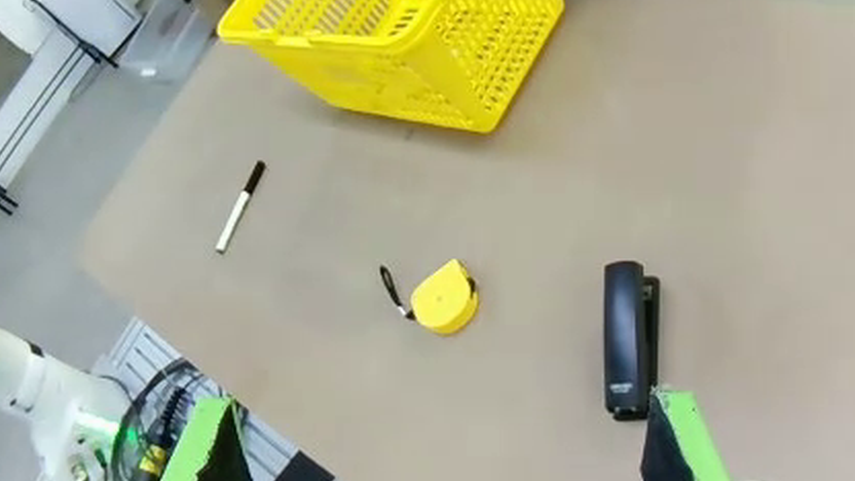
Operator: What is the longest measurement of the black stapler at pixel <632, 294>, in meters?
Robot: 0.118 m
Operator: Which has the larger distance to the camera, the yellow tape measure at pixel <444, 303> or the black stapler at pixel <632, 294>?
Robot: The yellow tape measure
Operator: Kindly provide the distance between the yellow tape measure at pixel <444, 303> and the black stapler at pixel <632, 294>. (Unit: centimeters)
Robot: 19.0 cm
